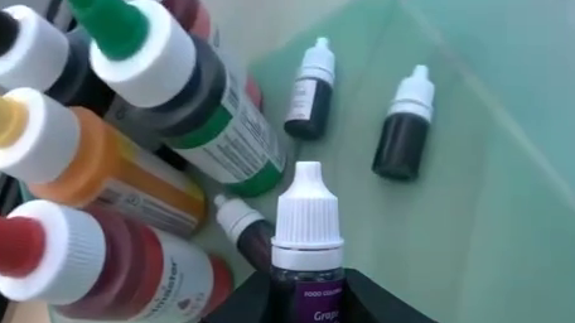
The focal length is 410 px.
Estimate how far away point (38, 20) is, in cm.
13.3
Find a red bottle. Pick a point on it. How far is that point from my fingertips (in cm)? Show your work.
Where the fingertips would meet: pixel (309, 291), depth ≈ 11.0 cm
Red bottle: pixel (85, 260), depth ≈ 10.8 cm
Ahead = object depth - fingertip depth = 10.8 - 11.0 = -0.2 cm
Right of the fingertips ≈ -6.0 cm
Down from the fingertips ≈ -0.8 cm
Total distance = sqrt(ahead^2 + right^2 + down^2) = sqrt((-0.2)^2 + (-6.0)^2 + (-0.8)^2) = 6.1 cm
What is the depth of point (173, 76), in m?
0.117
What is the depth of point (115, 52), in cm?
10.9
